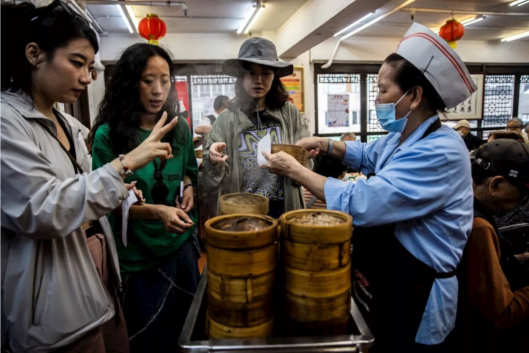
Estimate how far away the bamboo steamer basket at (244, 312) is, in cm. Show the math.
Endpoints: (207, 310), (273, 313)
Real size ~ 21.1 cm
Size in the image = sqrt((273 - 207)**2 + (313 - 310)**2) = 66 px
Focal length ~ 340 px
Depth = focal length * real size / size in the image = 340 * 21.1 / 66 = 108.7 cm
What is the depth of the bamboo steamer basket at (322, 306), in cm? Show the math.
Endpoints: (285, 309), (350, 306)
Real size ~ 21.2 cm
Size in the image = sqrt((350 - 285)**2 + (309 - 306)**2) = 65 px
Depth = focal length * real size / size in the image = 340 * 21.2 / 65 = 110.9 cm
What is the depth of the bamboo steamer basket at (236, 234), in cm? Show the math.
Endpoints: (204, 232), (277, 232)
Real size ~ 23.6 cm
Size in the image = 277 - 204 = 73 px
Depth = focal length * real size / size in the image = 340 * 23.6 / 73 = 109.9 cm
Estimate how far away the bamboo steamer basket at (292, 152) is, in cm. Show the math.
Endpoints: (271, 144), (308, 158)
Real size ~ 20.4 cm
Size in the image = sqrt((308 - 271)**2 + (158 - 144)**2) = 40 px
Depth = focal length * real size / size in the image = 340 * 20.4 / 40 = 173.4 cm
